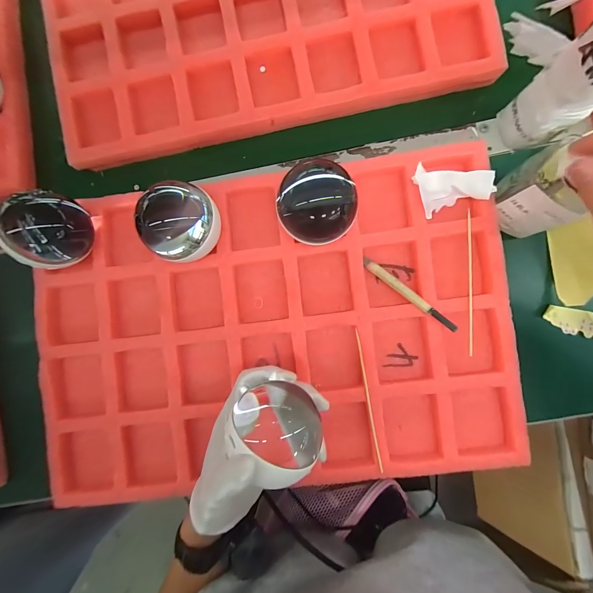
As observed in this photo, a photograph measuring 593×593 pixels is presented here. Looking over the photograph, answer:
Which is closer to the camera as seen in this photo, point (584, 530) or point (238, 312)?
point (238, 312)

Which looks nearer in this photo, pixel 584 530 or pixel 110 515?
pixel 110 515

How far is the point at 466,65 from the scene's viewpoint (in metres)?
0.311

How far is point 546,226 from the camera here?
26.6 centimetres

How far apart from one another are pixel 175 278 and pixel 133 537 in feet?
3.909

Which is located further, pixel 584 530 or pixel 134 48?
pixel 584 530

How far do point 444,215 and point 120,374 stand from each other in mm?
390

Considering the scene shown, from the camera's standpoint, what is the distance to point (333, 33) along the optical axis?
12.55 inches

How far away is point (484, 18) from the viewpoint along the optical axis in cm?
30.8

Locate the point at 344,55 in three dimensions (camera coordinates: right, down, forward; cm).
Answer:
(5.3, -26.9, 31.8)

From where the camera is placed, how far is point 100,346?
30.1cm

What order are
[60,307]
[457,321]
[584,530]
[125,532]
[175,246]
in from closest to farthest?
[175,246] → [457,321] → [60,307] → [584,530] → [125,532]

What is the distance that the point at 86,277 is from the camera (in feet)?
1.011

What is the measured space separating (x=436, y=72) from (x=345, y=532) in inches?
21.63

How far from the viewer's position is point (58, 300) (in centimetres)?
31.6

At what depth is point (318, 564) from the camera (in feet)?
1.029

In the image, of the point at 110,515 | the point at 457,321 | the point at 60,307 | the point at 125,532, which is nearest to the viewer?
the point at 457,321

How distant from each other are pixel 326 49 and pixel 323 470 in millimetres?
458

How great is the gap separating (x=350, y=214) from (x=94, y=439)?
359 millimetres

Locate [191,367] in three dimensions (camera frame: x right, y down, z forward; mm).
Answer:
(-113, 77, 308)

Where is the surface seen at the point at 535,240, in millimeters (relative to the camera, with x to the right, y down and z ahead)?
(270, -64, 322)

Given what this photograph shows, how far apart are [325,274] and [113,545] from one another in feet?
4.177

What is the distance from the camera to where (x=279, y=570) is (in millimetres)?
296
